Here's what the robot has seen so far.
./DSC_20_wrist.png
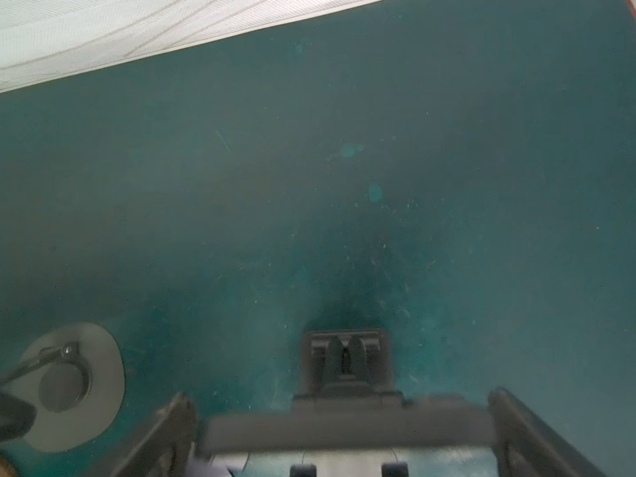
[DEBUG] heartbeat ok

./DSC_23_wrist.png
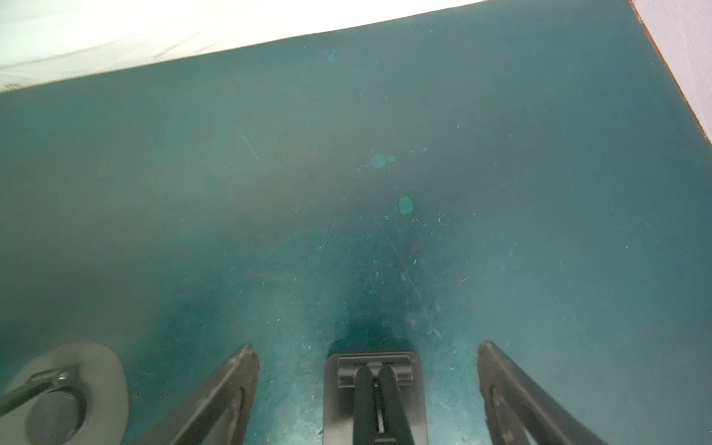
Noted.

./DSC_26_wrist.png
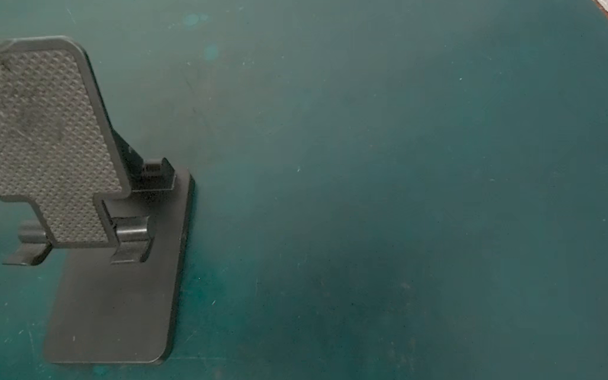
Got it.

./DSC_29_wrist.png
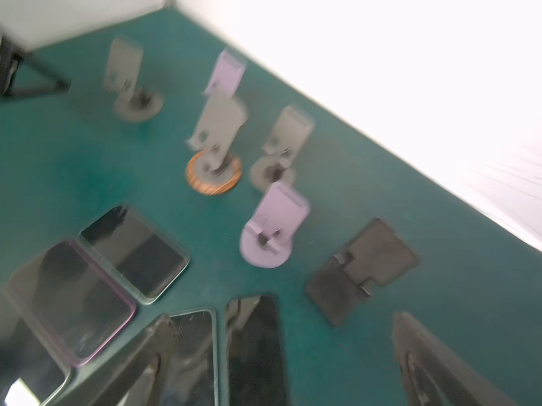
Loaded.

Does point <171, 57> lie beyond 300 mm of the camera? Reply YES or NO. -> YES.
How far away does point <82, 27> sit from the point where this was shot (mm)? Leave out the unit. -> 566
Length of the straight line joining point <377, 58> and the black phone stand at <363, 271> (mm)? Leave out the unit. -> 413
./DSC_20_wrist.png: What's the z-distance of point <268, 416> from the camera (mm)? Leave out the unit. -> 80
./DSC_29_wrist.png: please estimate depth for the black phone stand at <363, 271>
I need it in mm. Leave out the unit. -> 308
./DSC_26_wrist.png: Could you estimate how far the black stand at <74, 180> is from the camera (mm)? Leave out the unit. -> 180
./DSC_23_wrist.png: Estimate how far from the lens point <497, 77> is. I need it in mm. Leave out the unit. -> 242
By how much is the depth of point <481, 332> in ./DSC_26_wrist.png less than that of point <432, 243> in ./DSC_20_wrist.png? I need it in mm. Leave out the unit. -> 34
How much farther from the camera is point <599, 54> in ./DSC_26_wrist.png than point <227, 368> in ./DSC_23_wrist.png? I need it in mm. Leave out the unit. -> 222
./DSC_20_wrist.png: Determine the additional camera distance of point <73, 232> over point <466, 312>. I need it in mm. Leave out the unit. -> 36
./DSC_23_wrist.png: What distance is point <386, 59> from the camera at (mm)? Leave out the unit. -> 242
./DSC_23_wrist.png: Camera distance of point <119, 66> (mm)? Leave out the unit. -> 233
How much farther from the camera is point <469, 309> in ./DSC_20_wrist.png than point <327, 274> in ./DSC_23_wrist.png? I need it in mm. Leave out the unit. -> 35
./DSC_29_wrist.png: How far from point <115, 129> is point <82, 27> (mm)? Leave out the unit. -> 345
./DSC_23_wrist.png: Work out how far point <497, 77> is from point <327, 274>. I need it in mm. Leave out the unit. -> 234
